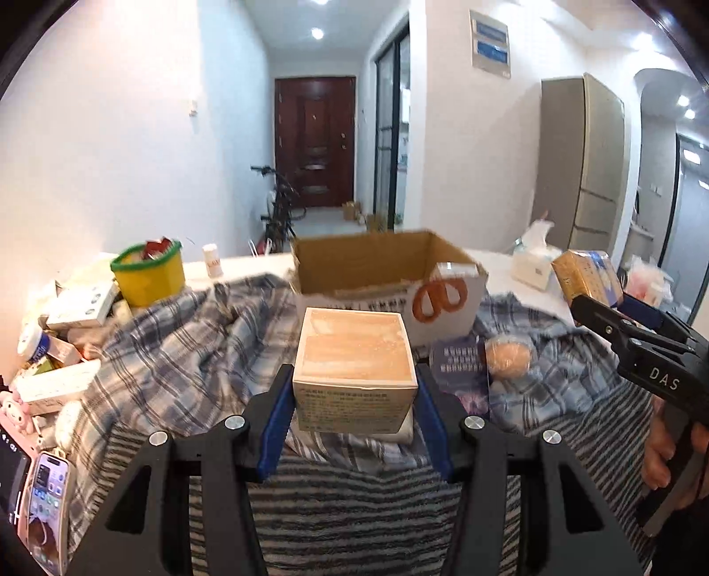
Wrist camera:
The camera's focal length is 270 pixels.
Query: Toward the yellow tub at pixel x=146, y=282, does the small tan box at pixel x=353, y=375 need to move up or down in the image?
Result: up
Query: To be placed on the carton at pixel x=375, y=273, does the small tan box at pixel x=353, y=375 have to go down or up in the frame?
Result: up
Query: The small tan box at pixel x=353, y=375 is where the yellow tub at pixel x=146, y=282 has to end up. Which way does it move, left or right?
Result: right
